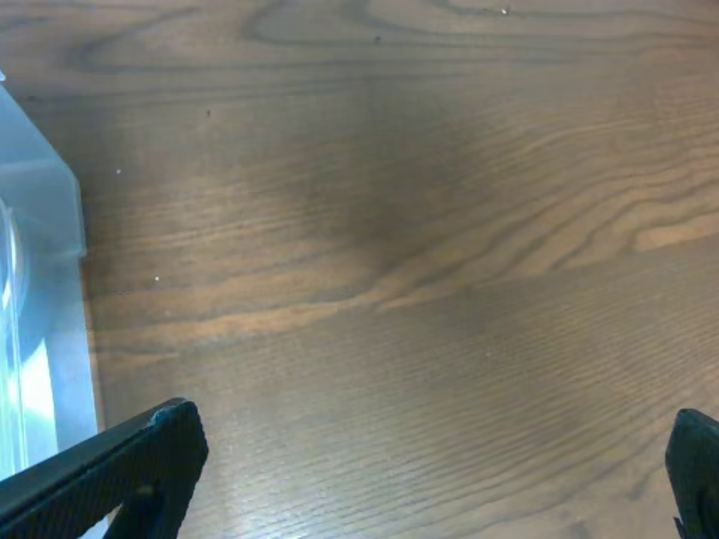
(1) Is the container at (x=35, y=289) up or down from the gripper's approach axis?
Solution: down
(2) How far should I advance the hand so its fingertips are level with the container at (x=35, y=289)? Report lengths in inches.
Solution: 8.3 in
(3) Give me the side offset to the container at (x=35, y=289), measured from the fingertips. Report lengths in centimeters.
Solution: left by 26.4 cm
